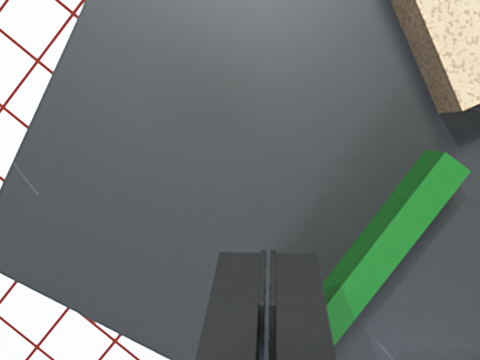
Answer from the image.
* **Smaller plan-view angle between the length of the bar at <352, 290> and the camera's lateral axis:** 54 degrees
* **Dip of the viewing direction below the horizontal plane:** 80 degrees
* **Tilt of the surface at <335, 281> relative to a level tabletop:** 90 degrees
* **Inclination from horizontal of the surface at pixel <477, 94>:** 0 degrees
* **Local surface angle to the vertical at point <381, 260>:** 90 degrees
